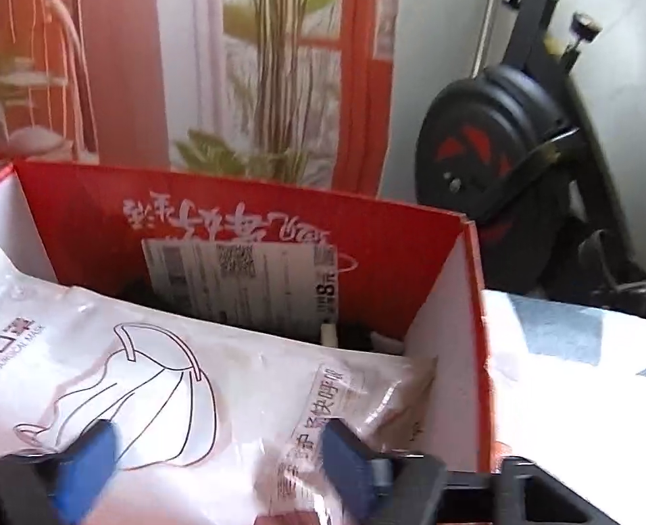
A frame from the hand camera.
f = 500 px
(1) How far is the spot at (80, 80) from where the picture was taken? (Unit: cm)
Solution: 63.6
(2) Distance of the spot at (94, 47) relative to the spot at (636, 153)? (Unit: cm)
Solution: 105.5
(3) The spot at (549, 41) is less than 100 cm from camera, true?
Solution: Yes.
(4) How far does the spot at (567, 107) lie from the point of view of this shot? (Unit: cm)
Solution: 79.5
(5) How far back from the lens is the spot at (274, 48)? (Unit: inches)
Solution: 28.5
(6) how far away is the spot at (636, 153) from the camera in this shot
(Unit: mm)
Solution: 933
